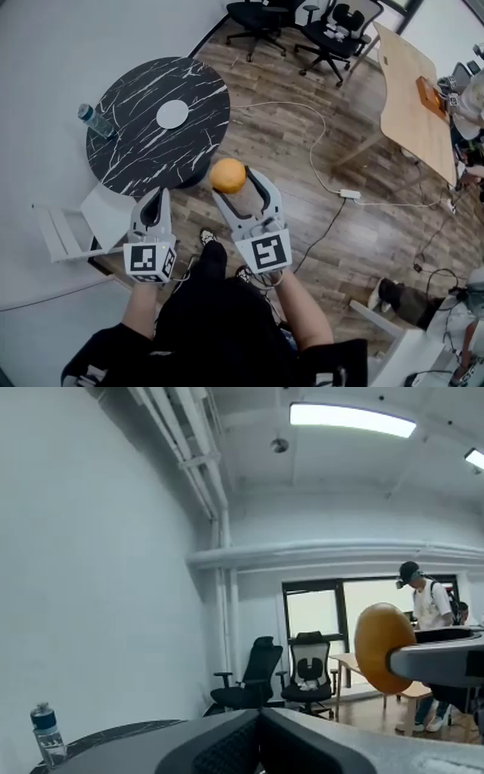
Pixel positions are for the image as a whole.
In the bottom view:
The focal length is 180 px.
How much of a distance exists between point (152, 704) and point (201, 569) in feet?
6.097

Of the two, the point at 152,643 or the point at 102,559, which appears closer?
the point at 102,559

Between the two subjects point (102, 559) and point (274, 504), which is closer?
point (102, 559)

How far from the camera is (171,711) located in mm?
1311

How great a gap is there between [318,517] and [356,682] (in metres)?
2.582

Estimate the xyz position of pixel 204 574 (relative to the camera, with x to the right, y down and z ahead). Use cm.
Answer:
(-54.9, -10.2, 265.6)

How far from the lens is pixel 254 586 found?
2.518 m

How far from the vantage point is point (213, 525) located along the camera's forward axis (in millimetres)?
2530

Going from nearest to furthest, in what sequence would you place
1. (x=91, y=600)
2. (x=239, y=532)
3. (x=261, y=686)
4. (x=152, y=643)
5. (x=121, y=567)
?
1. (x=91, y=600)
2. (x=121, y=567)
3. (x=152, y=643)
4. (x=261, y=686)
5. (x=239, y=532)

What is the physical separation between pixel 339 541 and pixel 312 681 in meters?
1.708

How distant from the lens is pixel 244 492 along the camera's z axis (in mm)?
2722

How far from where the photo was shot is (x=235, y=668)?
2080 millimetres

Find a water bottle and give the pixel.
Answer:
[48,732]

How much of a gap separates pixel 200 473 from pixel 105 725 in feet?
7.602

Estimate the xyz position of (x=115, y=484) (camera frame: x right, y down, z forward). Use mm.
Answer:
(-883, -703, 1135)

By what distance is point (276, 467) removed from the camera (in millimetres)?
2444

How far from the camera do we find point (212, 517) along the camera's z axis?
2.539 metres

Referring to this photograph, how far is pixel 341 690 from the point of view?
2.119 m
